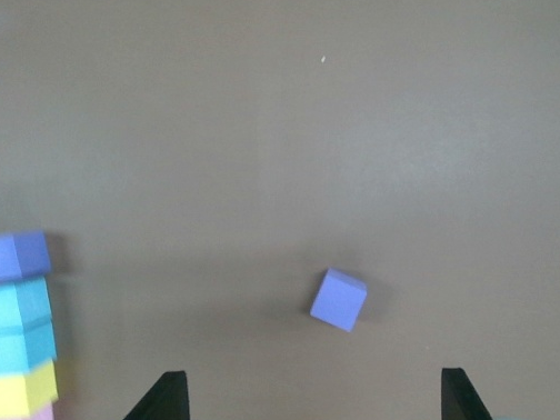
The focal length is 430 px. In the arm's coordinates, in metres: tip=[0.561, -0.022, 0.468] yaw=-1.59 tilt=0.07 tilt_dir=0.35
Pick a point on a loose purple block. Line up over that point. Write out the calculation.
Loose purple block: pixel (339, 299)
Spot straight below the gripper: (341, 244)
Offset right in the picture ≈ -0.003 m
Offset up in the picture ≈ -0.069 m
Picture right, in the arm's axes = (cos(yaw), sin(yaw)) = (cos(-1.59), sin(-1.59)) = (-0.019, -1.000)
Picture up, in the arm's axes = (-sin(yaw), cos(yaw)) = (1.000, -0.019)
Move = offset right · picture right + offset up · picture up = -0.003 · (-0.019, -1.000) + (-0.069) · (1.000, -0.019) = (-0.069, 0.004) m
Goal = tip + move = (0.561, -0.022) + (-0.069, 0.004) = (0.492, -0.018) m
Length of the move = √((-0.069)² + 0.004²) = 0.069 m
Lined up to begin with (within 0.02 m)? 0.069 ≥ 0.02, so no
